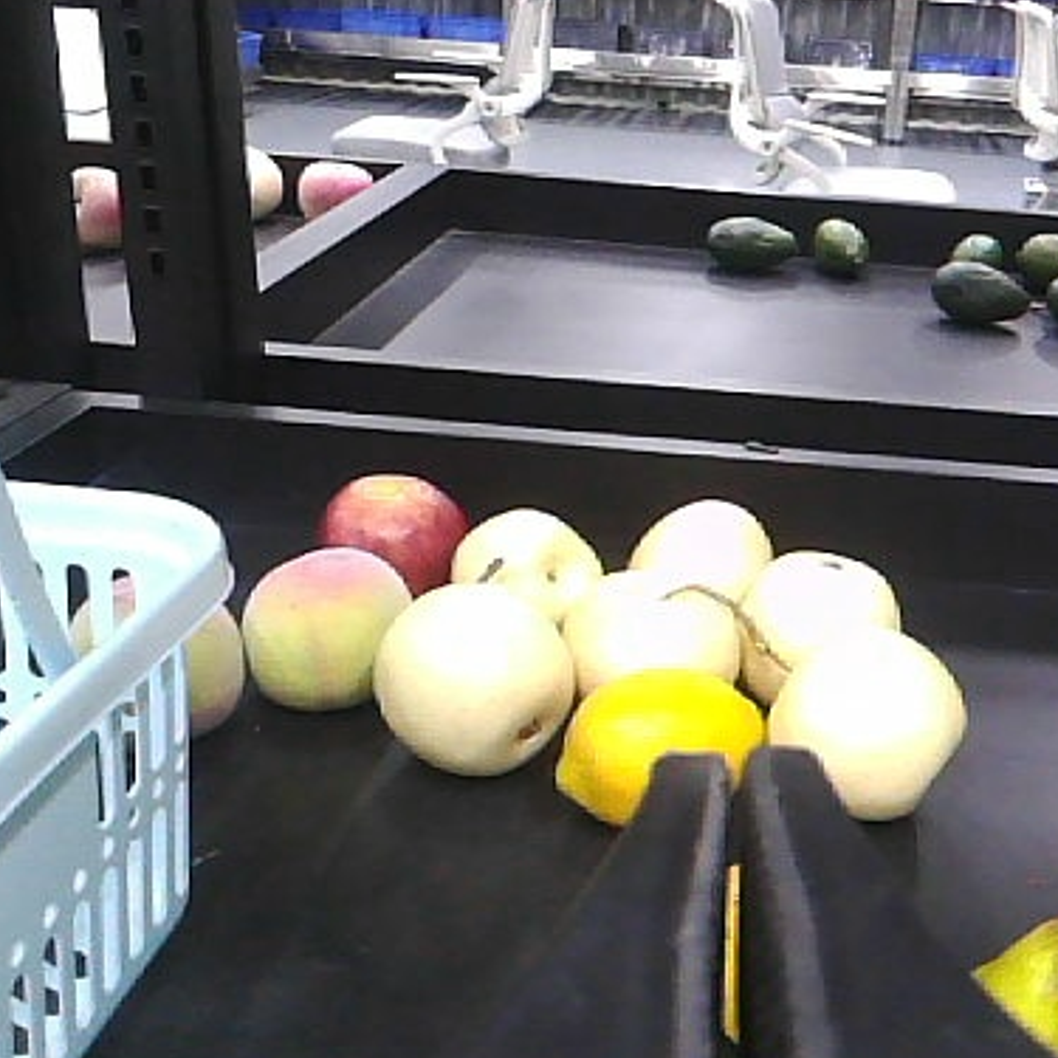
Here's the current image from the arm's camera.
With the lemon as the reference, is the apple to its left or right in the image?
Left.
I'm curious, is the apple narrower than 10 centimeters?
Yes.
